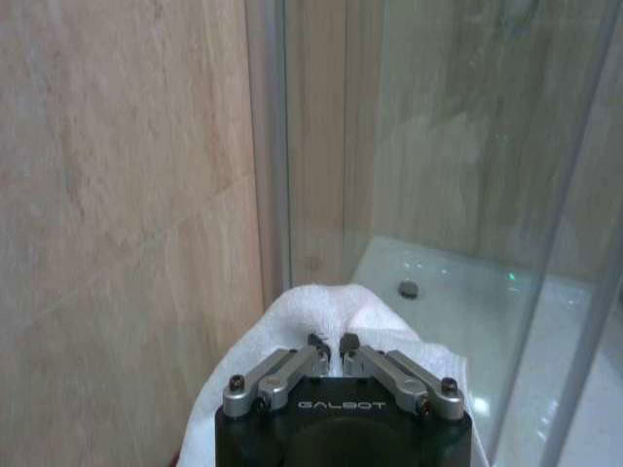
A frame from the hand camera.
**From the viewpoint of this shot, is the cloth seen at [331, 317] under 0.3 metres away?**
Yes.

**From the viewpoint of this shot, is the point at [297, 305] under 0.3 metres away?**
Yes.

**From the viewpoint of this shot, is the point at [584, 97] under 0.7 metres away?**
Yes.

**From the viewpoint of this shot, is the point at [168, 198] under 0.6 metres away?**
Yes.

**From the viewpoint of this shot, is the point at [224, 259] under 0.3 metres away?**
No.

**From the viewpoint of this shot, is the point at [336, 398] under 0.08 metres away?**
No.

